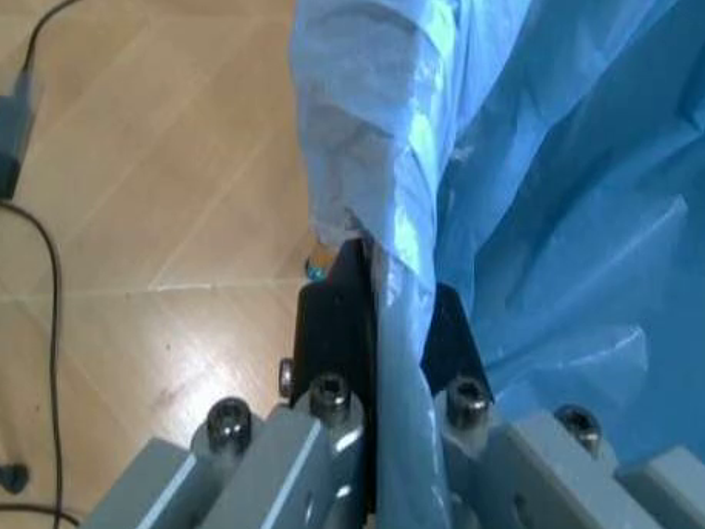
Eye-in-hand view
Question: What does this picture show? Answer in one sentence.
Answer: It shows a close-up view from a gripper as it handles thin plastic material above a wooden-looking floor.

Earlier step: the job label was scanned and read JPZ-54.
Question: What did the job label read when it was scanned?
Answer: The job label read JPZ-54.

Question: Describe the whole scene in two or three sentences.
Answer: A gripper with dark fingers and grey, bolted linkages reaches in from the bottom of the view, with crinkled blue plastic running between its fingers. The plastic spreads across the right side, over a shiny light-brown wood-look floor. A dark cable runs along the left side.

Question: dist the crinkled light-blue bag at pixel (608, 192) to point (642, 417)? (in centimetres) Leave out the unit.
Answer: 8.0

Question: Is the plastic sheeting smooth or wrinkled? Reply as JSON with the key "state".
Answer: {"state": "wrinkled"}

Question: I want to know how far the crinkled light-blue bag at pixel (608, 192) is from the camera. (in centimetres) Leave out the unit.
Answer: 21.4

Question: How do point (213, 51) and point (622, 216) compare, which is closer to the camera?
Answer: point (622, 216)

